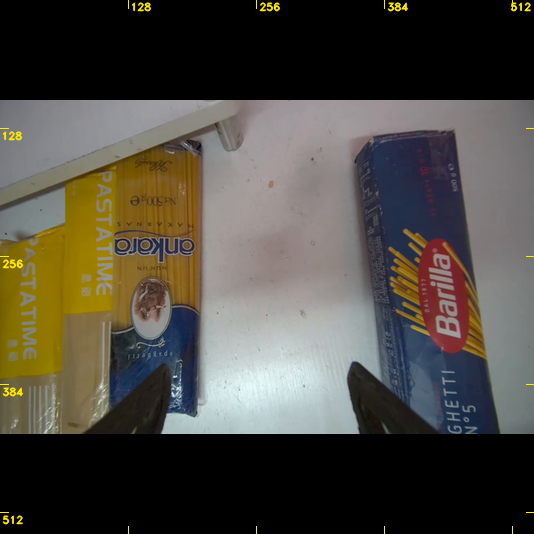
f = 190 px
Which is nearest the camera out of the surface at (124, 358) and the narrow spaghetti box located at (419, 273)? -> the narrow spaghetti box located at (419, 273)
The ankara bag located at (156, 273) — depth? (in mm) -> about 188mm
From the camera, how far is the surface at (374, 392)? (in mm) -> about 73mm
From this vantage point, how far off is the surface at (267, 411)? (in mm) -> about 195mm
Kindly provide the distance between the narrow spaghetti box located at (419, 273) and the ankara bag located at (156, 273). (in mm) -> about 236mm
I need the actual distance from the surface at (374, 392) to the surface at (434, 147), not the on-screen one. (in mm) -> about 195mm
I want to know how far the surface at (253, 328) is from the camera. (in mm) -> about 201mm
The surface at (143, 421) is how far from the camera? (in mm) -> about 73mm
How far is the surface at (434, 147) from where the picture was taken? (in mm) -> about 159mm
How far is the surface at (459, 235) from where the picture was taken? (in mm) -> about 151mm
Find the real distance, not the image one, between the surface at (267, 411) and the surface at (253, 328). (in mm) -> about 79mm
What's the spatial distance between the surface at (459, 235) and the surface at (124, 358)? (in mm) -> about 310mm
